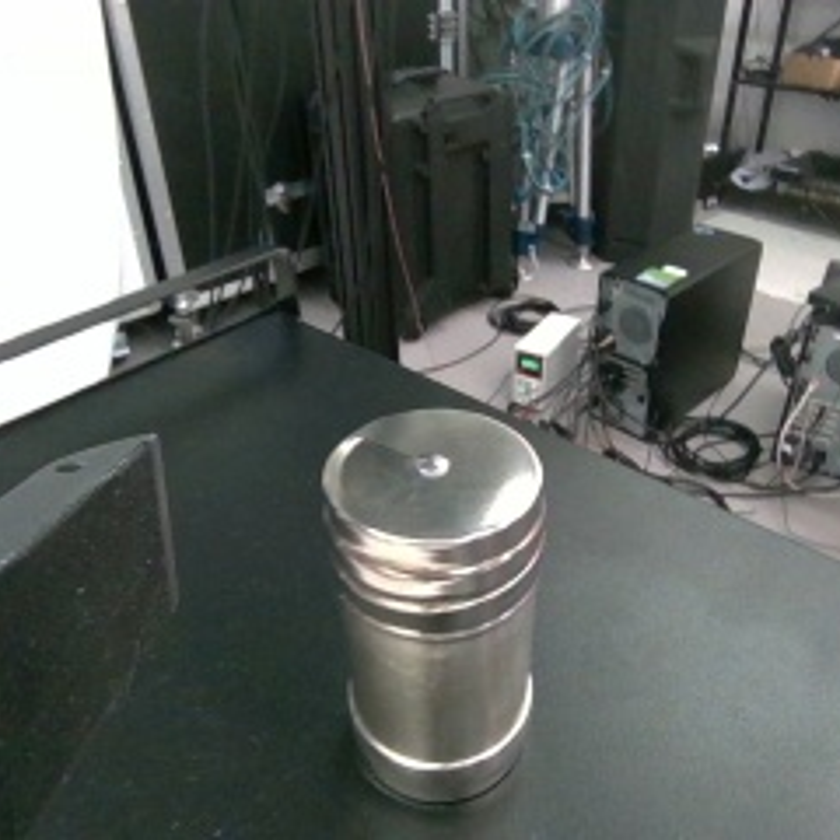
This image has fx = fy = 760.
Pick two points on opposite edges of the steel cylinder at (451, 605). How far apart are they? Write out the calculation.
Physical size ~ 3.6 cm
Edges: (341, 605), (533, 605)
Apparent size = 533 - 341 = 192 px
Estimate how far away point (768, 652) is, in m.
0.201
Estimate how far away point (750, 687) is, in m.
0.192
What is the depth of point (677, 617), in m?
0.211
